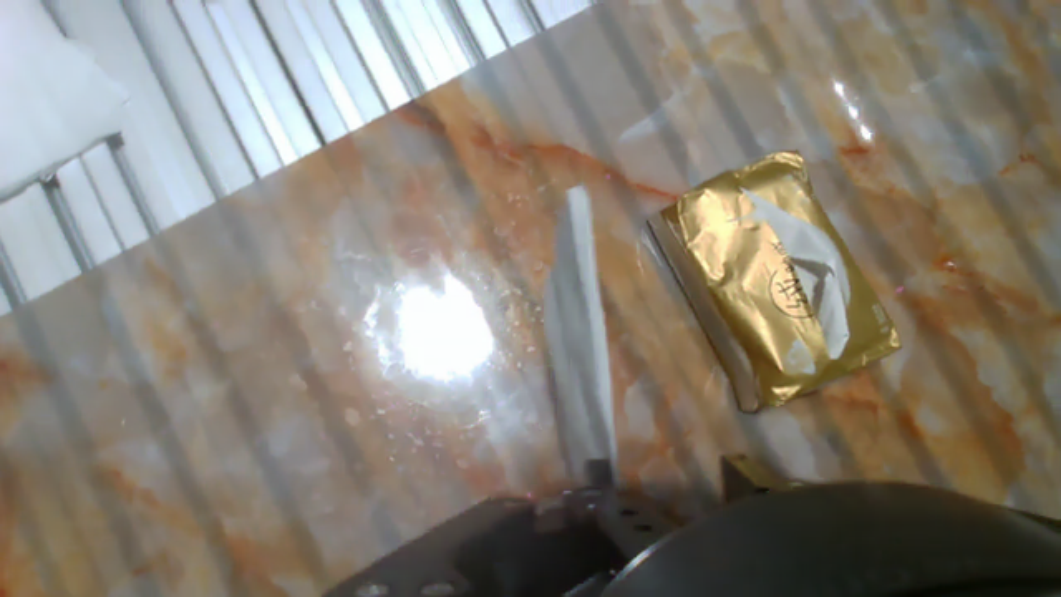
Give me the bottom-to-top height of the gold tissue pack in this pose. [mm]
Approximately 77 mm.
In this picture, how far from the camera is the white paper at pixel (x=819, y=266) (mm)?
Approximately 422 mm.
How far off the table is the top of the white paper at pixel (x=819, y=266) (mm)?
Approximately 77 mm.
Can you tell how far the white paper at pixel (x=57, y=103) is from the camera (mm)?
Approximately 465 mm.
